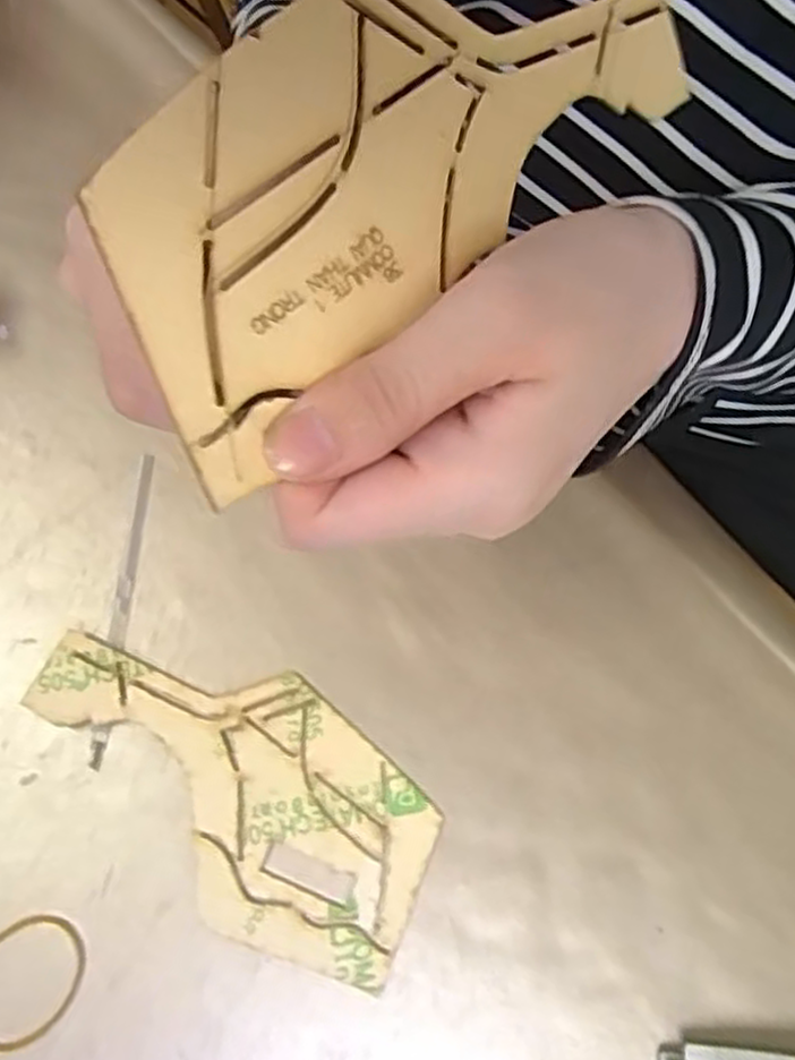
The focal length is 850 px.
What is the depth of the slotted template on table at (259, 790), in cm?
32.3
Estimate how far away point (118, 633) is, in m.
0.345
